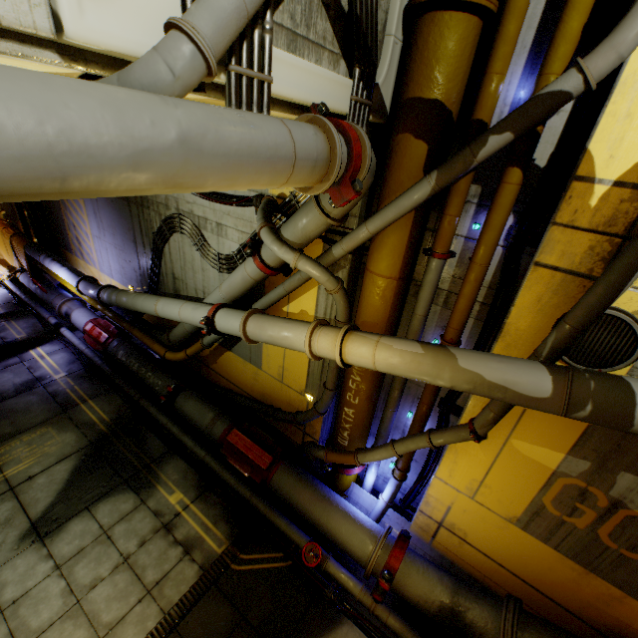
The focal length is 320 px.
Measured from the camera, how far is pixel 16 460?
7121 millimetres

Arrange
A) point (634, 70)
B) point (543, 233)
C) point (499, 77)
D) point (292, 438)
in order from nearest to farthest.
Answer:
1. point (634, 70)
2. point (499, 77)
3. point (543, 233)
4. point (292, 438)

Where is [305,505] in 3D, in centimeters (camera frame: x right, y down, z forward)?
(-27, 373, 636)

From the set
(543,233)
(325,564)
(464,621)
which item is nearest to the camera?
(543,233)

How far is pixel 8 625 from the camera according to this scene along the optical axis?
4875 mm

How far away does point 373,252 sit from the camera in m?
4.72

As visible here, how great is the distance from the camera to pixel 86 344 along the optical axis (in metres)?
10.5

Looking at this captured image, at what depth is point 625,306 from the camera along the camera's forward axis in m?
3.44

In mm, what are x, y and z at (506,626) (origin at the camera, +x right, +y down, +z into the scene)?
(2669, 4368, 4531)

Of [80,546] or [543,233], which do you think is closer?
[543,233]

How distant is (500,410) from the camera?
13.8ft

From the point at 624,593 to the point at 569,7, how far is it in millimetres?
7218

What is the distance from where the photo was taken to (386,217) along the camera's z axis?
13.9 ft

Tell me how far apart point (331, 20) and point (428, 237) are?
2.88 meters

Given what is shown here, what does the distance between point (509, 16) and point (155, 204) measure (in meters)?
7.70

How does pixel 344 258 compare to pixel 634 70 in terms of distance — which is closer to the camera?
pixel 634 70

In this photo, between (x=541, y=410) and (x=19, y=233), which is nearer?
(x=541, y=410)

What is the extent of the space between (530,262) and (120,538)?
838 centimetres

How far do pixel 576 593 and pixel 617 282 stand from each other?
5069 mm

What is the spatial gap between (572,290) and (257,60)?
394 centimetres

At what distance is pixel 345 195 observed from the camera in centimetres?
306

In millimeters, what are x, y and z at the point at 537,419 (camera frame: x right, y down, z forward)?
(2998, 1373, 4371)

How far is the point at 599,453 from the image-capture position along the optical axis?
407cm
